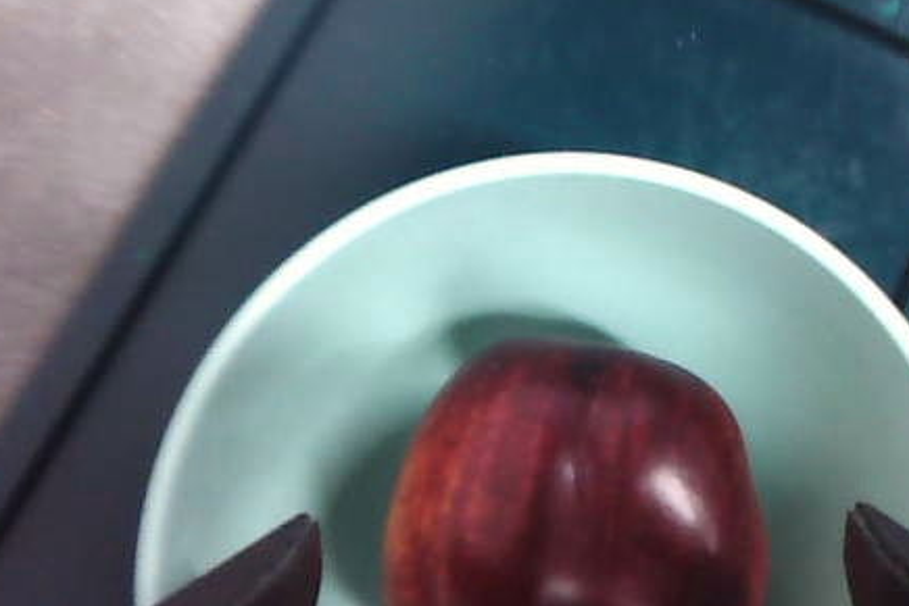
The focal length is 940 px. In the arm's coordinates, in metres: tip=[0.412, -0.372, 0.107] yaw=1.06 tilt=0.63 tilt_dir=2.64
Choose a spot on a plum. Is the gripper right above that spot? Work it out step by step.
Plum: at (576, 540)
Where the gripper would land: (595, 541)
Offset right in the image ≈ -0.002 m
Offset up in the image ≈ 0.000 m
Image right, in the arm's axes = (cos(yaw), sin(yaw)) = (cos(1.06), sin(1.06)) = (0.489, 0.872)
Image up, in the arm's axes = (-sin(yaw), cos(yaw)) = (-0.872, 0.489)
Move = offset right × image right + offset up × image up = -0.002 × (0.489, 0.872) + 0.000 × (-0.872, 0.489) = (-0.001, -0.002) m
New position = tip + move = (0.412, -0.372) + (-0.001, -0.002) = (0.411, -0.374) m
Length of the move = √((-0.001)² + (-0.002)²) = 0.002 m
Lined up (within 0.02 m)? 0.002 < 0.02, so yes
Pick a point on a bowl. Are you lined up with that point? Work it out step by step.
Bowl: at (261, 411)
Where the gripper would land: (595, 541)
Offset right in the image ≈ -0.056 m
Offset up in the image ≈ 0.022 m
Image right, in the arm's axes = (cos(yaw), sin(yaw)) = (cos(1.06), sin(1.06)) = (0.489, 0.872)
Image up, in the arm's axes = (-sin(yaw), cos(yaw)) = (-0.872, 0.489)
Move = offset right × image right + offset up × image up = -0.056 × (0.489, 0.872) + 0.022 × (-0.872, 0.489) = (-0.047, -0.038) m
New position = tip + move = (0.412, -0.372) + (-0.047, -0.038) = (0.365, -0.410) m
Length of the move = √((-0.047)² + (-0.038)²) = 0.060 m
Lined up (within 0.02 m)? 0.060 ≥ 0.02, so no
